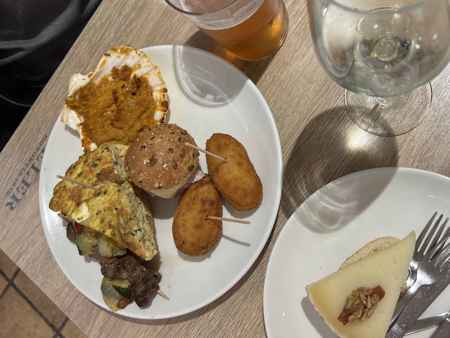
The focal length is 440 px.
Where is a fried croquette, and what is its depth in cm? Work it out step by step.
Location: (196, 219)
Endpoints: (191, 255), (207, 175)
Size in the image = sqrt((207 - 191)^2 + (255 - 175)^2) = 82 px
Real size: about 7.4 cm
Depth = focal length * real size / size in the image = 440 * 7.4 / 82 = 39.7 cm
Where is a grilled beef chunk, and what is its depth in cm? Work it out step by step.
Location: (132, 275)
Endpoints: (101, 257), (155, 291)
Size in the image = sqrt((155 - 101)^2 + (291 - 257)^2) = 64 px
Real size: about 5.9 cm
Depth = focal length * real size / size in the image = 440 * 5.9 / 64 = 40.6 cm
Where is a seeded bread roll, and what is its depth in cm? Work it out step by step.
Location: (163, 159)
Endpoints: (137, 185), (187, 132)
Size in the image = sqrt((187 - 137)^2 + (185 - 132)^2) = 73 px
Real size: about 6.6 cm
Depth = focal length * real size / size in the image = 440 * 6.6 / 73 = 39.8 cm
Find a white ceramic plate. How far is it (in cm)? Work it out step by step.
Location: (201, 115)
Endpoints: (122, 313), (239, 70)
Size in the image = sqrt((239 - 122)^2 + (313 - 70)^2) = 270 px
Real size: about 25.6 cm
Depth = focal length * real size / size in the image = 440 * 25.6 / 270 = 41.7 cm
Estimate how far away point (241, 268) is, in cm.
38.3
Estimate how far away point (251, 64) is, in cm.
42.4
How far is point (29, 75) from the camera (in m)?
0.560
